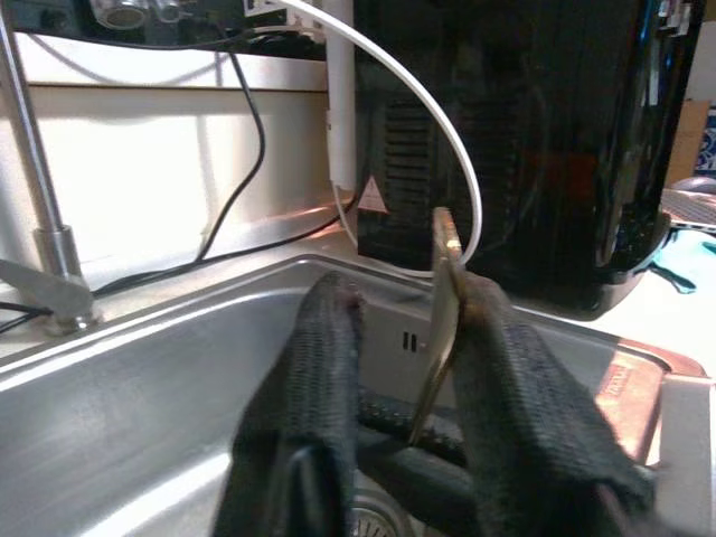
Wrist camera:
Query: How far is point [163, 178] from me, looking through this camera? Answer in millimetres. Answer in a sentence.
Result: In this image, the depth of point [163, 178] is roughly 495 millimetres.
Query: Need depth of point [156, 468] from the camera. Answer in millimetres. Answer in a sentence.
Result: In this image, the depth of point [156, 468] is roughly 423 millimetres.
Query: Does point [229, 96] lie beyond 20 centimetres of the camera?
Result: Yes
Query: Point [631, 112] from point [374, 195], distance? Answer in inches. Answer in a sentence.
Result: Taking depth into account, point [631, 112] and point [374, 195] are 10.6 inches apart.
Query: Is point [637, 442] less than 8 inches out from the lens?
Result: No
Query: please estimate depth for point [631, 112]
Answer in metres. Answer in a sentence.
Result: From the lens, point [631, 112] is about 0.358 metres away.
